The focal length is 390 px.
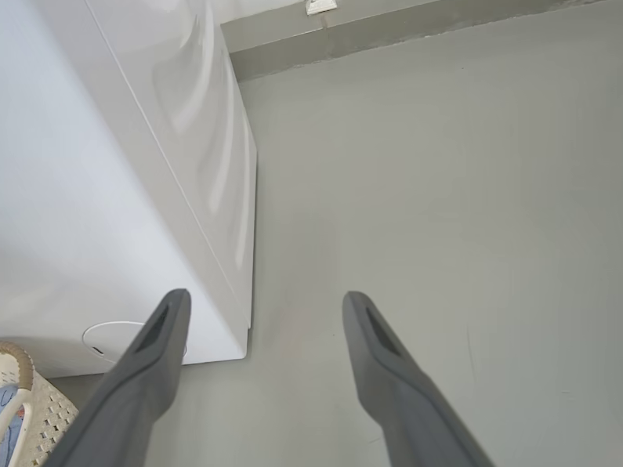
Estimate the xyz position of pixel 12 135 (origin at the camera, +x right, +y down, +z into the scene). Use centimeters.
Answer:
(-16.2, -5.4, 18.8)

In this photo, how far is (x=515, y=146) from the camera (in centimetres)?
56.1

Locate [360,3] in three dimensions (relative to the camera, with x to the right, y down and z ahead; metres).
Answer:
(0.103, -0.489, 0.836)

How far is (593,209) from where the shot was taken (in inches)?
18.65

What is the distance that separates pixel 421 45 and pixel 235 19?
43.5 cm

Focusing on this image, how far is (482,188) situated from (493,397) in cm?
26.3

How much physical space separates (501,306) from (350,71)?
55.3 centimetres

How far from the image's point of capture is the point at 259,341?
0.433 metres

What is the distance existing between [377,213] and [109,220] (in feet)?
1.188

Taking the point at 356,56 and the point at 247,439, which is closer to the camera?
the point at 247,439

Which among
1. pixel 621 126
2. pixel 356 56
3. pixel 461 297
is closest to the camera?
pixel 461 297

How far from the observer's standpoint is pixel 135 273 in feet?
0.929

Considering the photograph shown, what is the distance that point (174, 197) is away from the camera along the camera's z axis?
27.6 cm

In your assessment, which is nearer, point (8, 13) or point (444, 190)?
point (8, 13)

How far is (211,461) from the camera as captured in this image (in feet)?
1.184

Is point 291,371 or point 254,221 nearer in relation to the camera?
point 291,371

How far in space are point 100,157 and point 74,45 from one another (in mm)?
59

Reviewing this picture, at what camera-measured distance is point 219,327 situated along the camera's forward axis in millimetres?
351

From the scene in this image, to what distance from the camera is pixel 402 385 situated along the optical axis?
3.07 inches

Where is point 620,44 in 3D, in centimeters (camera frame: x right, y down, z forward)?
(49.7, -30.6, 67.2)

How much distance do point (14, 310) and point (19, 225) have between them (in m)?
0.126

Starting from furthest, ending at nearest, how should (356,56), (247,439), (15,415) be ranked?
1. (356,56)
2. (247,439)
3. (15,415)

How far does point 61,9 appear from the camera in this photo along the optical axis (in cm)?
16.9
